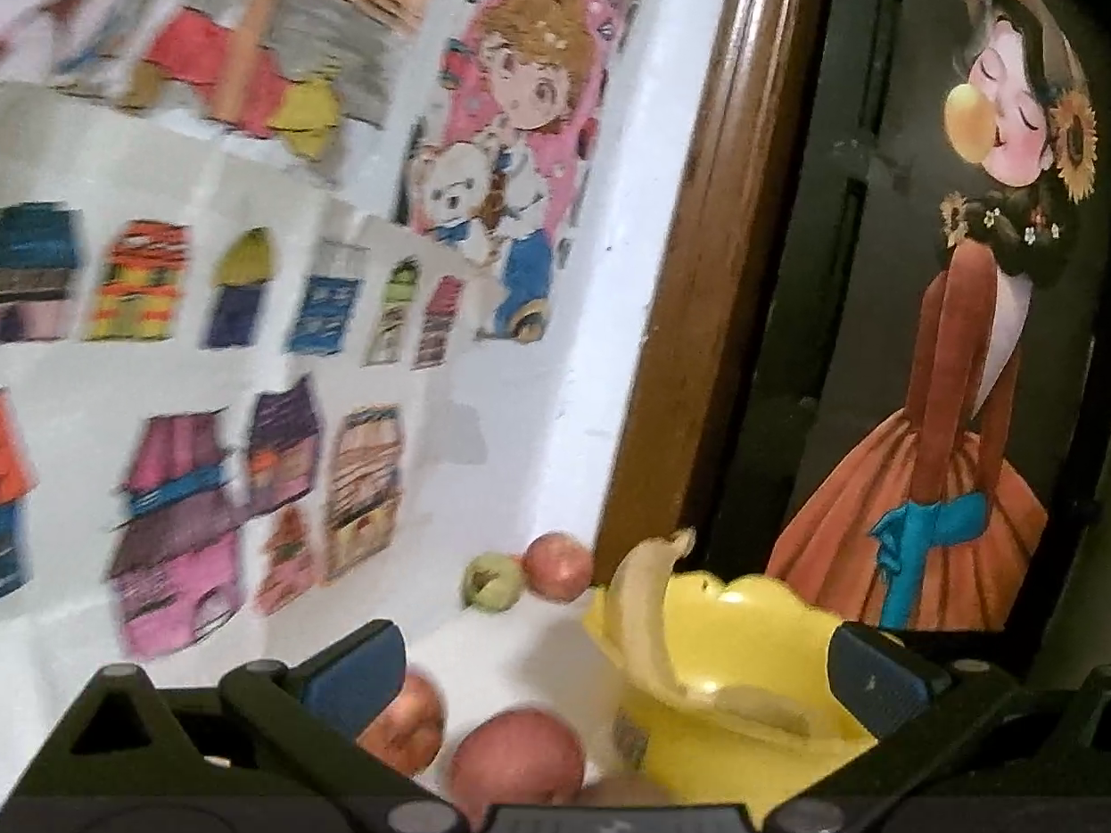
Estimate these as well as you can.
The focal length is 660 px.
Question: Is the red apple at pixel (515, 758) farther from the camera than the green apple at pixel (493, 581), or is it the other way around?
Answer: It would be the green apple.

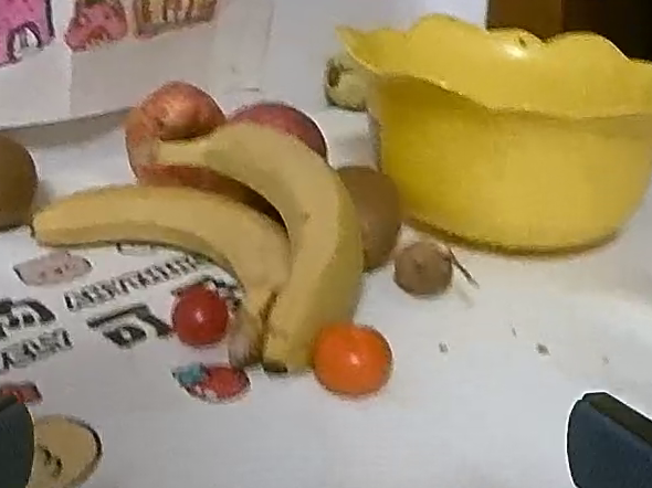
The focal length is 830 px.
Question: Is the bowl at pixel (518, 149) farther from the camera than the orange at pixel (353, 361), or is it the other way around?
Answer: It would be the bowl.

